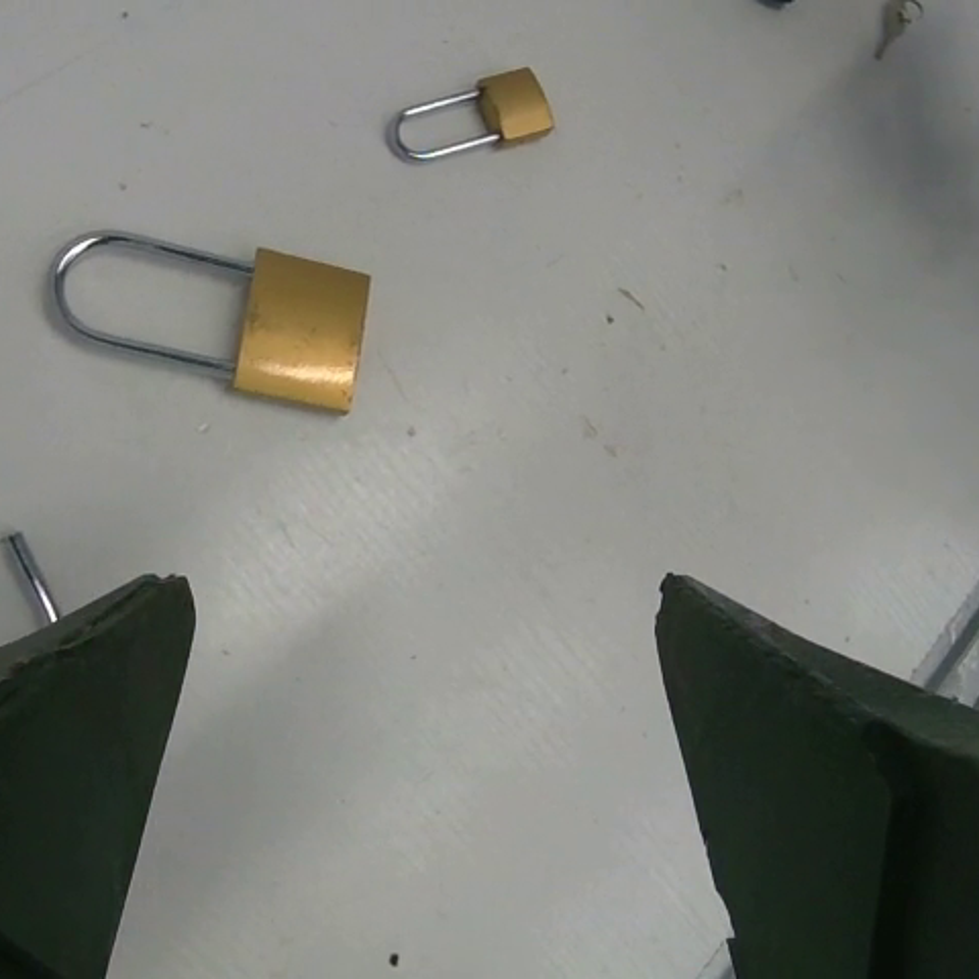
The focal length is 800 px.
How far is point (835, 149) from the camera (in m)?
0.419
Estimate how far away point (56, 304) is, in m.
0.288
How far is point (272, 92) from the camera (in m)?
0.325
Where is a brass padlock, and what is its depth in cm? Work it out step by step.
Location: (302, 325)
Edges: (49, 275), (362, 343)
Apparent span = sqrt((362 - 49)^2 + (343 - 275)^2) = 320 px
Physical span ≈ 11.6 cm
Distance = focal length * physical span / apparent span = 800 * 11.6 / 320 = 29.0 cm
